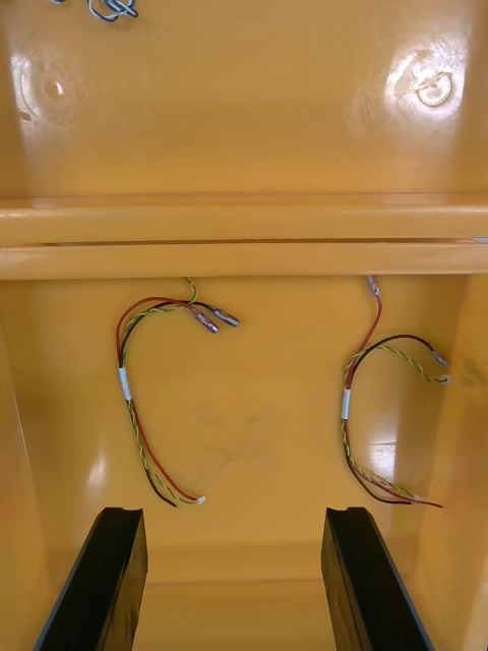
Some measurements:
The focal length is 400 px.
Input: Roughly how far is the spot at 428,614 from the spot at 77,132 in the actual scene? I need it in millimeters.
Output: Between the spot at 428,614 and the spot at 77,132, the distance is 422 mm.
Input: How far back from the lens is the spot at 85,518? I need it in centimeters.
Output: The estimated depth of the spot at 85,518 from the camera is 30.6 cm.
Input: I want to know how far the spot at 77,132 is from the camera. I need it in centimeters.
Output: From the viewpoint of this photo, the spot at 77,132 is 22.2 cm away.
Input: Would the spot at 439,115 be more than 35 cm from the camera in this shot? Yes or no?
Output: No.
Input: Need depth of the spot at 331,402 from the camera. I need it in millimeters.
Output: Along the camera's viewing axis, the spot at 331,402 is 282 mm out.
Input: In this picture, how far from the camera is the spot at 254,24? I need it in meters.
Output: In this image, the depth of the spot at 254,24 is roughly 0.209 m.
